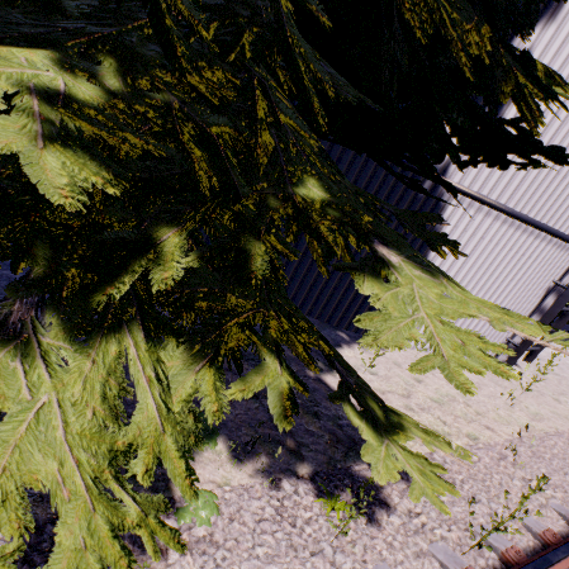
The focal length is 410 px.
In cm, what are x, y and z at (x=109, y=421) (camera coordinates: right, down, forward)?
(-88, 69, 195)

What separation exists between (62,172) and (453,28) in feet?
8.59

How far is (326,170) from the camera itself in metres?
3.52

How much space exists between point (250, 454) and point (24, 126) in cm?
323

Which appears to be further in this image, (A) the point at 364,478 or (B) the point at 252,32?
(A) the point at 364,478

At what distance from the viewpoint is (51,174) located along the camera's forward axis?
1307 millimetres

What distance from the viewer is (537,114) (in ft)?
9.50

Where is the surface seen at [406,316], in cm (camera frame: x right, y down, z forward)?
(62, 17, 218)

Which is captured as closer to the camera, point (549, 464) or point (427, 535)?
point (427, 535)

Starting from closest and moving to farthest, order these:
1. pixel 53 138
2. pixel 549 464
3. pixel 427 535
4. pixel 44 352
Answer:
pixel 53 138, pixel 44 352, pixel 427 535, pixel 549 464

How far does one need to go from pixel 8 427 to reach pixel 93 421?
38 cm

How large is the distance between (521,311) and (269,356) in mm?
7266

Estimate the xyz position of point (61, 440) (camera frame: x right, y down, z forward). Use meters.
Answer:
(-0.98, 0.69, 1.69)

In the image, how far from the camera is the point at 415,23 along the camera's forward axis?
93.9 inches

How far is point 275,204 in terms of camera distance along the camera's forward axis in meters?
2.61

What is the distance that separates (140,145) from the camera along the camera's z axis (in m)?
1.89

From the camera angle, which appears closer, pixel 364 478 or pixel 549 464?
pixel 364 478

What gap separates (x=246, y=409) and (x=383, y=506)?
5.06ft

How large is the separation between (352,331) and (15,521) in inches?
246

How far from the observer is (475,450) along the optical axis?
18.2 feet

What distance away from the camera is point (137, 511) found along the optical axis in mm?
1782

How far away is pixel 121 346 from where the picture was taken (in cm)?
225

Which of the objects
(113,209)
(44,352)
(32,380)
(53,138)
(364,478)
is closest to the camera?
(53,138)
